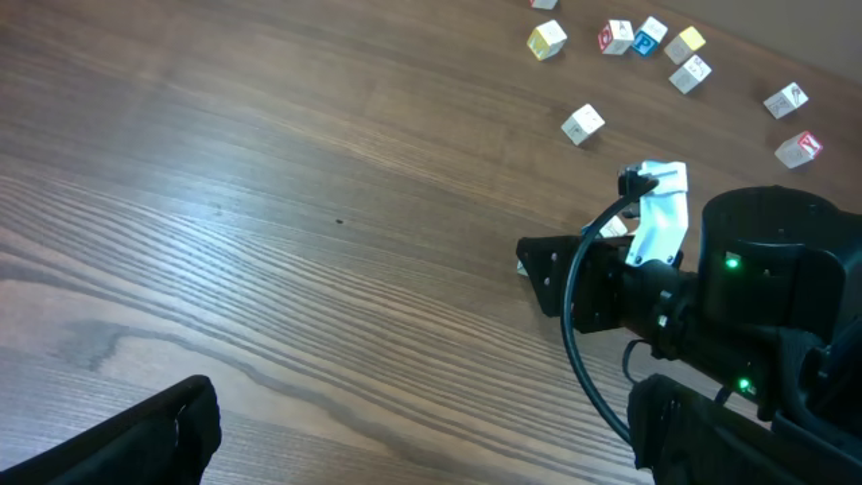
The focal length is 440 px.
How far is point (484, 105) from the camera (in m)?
0.513
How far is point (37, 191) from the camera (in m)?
0.399
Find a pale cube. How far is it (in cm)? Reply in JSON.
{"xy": [585, 121], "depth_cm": 49.8}
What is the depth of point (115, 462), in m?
0.065
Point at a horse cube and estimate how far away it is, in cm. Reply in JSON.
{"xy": [614, 35], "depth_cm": 54.2}
